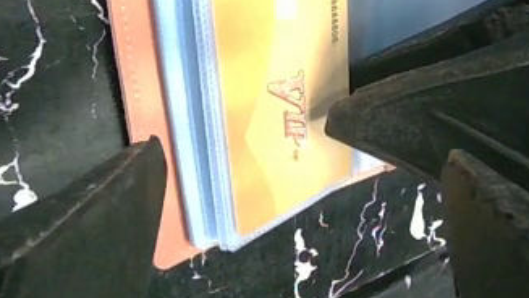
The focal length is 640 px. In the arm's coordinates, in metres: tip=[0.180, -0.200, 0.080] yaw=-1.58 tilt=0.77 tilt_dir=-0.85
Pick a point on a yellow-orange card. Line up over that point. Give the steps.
Yellow-orange card: at (280, 23)
Spot straight below the gripper: (198, 84)
Gap right in the image ≈ 0.029 m
Gap up in the image ≈ 0.013 m
Image right, in the arm's axes = (cos(yaw), sin(yaw)) = (cos(-1.58), sin(-1.58)) = (-0.009, -1.000)
Image up, in the arm's axes = (-sin(yaw), cos(yaw)) = (1.000, -0.009)
Move = gap right · image right + gap up · image up = 0.029 · (-0.009, -1.000) + 0.013 · (1.000, -0.009) = (0.013, -0.029) m
Goal = tip + move = (0.180, -0.200) + (0.013, -0.029) = (0.193, -0.229) m
Length of the move = √(0.013² + (-0.029)²) = 0.032 m
Already lined up (within 0.02 m)? 0.032 ≥ 0.02, so no
